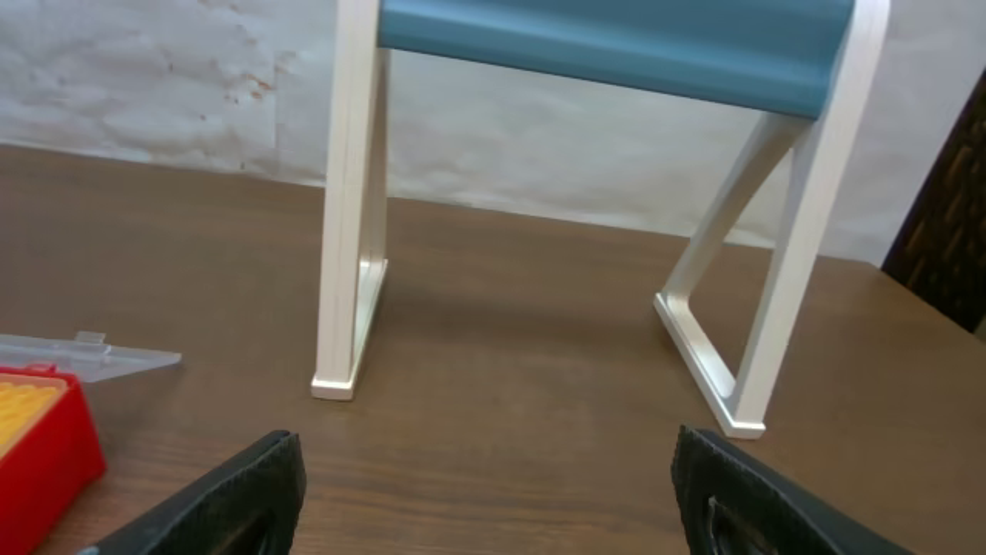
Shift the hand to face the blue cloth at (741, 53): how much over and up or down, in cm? Needs 14.0 cm right and 5.5 cm up to point at the blue cloth at (741, 53).
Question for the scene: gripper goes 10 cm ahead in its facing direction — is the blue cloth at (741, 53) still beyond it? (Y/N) Y
